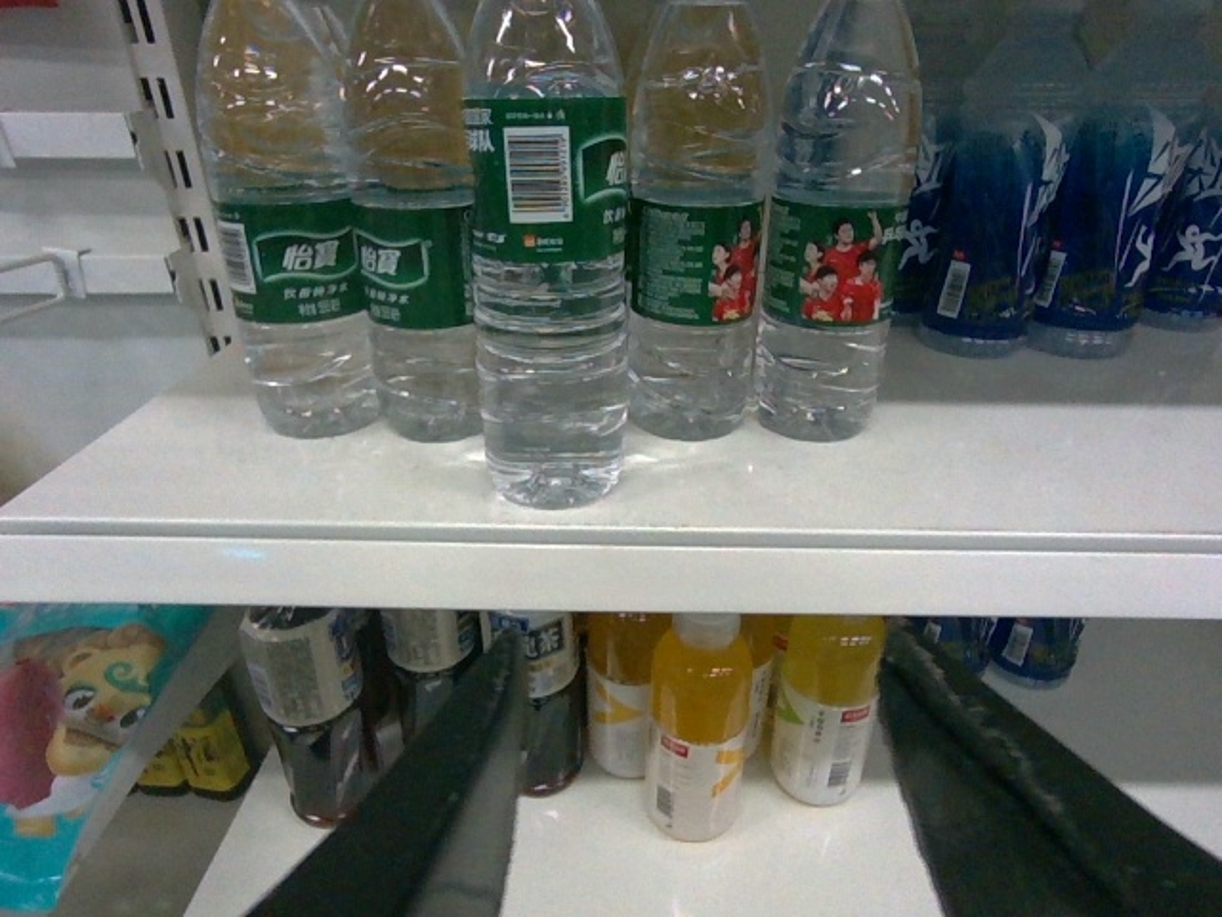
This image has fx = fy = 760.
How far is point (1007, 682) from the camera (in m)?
0.653
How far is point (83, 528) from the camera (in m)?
0.323
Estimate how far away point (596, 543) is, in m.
0.324
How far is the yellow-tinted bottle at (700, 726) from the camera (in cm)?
47.7
